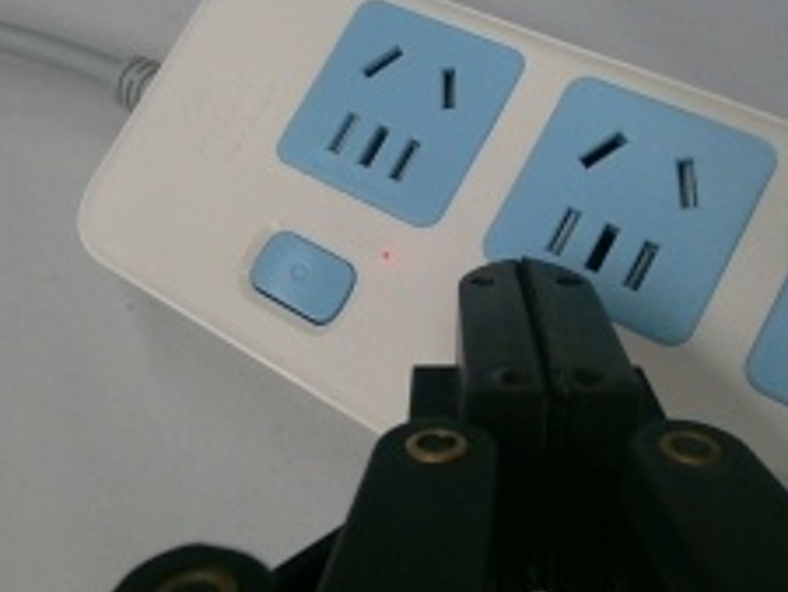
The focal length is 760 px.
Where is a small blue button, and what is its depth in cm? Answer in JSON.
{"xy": [299, 274], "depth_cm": 12.6}
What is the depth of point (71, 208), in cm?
18.0
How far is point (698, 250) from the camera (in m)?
0.110
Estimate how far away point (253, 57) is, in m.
0.140
